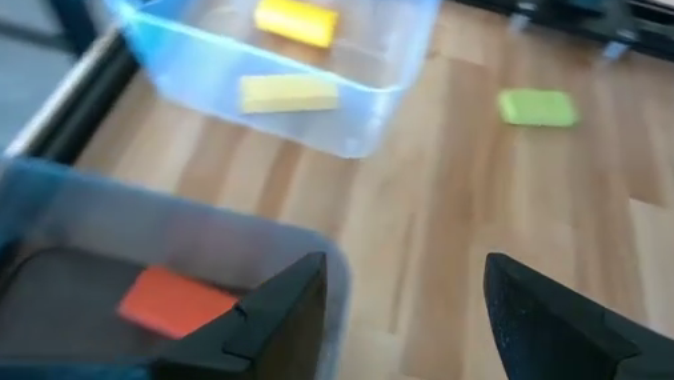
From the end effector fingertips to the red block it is 0.182m.
